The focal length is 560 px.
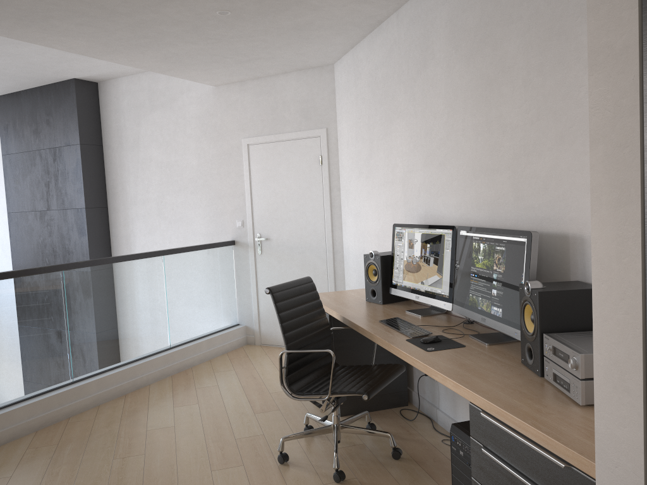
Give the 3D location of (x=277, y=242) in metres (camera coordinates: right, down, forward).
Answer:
(-0.46, 0.00, 5.60)

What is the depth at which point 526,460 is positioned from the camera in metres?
1.71

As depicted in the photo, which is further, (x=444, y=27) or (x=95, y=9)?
(x=95, y=9)

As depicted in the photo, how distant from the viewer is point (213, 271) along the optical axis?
558cm

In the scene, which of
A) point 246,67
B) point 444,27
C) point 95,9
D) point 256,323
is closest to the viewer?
point 444,27

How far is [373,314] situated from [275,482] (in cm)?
109

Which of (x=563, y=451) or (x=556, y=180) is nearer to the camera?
(x=563, y=451)

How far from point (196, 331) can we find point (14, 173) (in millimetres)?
3601

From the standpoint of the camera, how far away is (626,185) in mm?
1260

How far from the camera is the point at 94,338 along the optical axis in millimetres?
4349

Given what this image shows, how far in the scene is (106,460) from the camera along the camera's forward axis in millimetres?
3305

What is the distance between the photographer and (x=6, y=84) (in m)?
6.51

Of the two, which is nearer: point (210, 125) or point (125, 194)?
point (210, 125)

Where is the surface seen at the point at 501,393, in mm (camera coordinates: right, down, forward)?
(621, 528, 1956)

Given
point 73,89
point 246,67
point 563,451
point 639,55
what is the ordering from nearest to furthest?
point 639,55 → point 563,451 → point 246,67 → point 73,89

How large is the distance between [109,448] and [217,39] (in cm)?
293

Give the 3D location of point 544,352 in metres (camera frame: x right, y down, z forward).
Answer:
(0.81, 0.40, 2.06)

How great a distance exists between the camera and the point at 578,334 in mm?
2026

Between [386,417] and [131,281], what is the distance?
239 cm

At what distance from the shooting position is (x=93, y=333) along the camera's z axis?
434 centimetres

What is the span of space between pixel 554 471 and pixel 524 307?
76 centimetres

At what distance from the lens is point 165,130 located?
243 inches

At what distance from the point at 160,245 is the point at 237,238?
1104 millimetres
